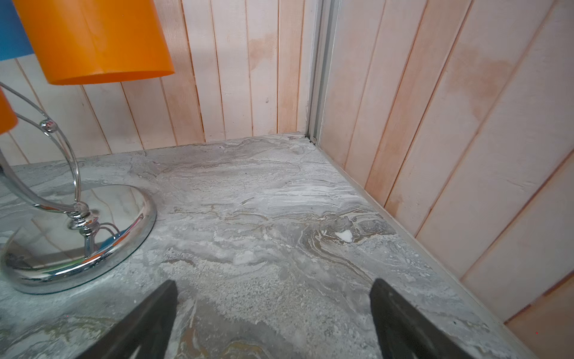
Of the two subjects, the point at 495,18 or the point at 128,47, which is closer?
the point at 128,47

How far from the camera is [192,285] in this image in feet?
0.68

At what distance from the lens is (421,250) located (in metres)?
0.30

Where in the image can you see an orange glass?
(99, 40)

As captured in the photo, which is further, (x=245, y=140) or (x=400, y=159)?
(x=245, y=140)

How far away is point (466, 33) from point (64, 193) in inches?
23.30

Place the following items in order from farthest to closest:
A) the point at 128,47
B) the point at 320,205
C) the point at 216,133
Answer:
1. the point at 216,133
2. the point at 320,205
3. the point at 128,47

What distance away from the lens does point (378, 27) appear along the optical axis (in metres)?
0.33

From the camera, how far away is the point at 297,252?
9.49 inches

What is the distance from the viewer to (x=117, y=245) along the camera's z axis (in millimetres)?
228

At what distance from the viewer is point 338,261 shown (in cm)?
23.2

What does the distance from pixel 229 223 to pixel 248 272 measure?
0.07 m

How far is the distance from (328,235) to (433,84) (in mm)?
233

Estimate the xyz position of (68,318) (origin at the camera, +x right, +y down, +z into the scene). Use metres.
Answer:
(-0.187, 0.123, 0.183)

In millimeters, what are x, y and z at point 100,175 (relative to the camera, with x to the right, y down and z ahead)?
(-311, -1, 363)

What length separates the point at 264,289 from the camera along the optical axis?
0.21 meters

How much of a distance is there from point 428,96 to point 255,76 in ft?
1.10

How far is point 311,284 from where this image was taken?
21.0 centimetres
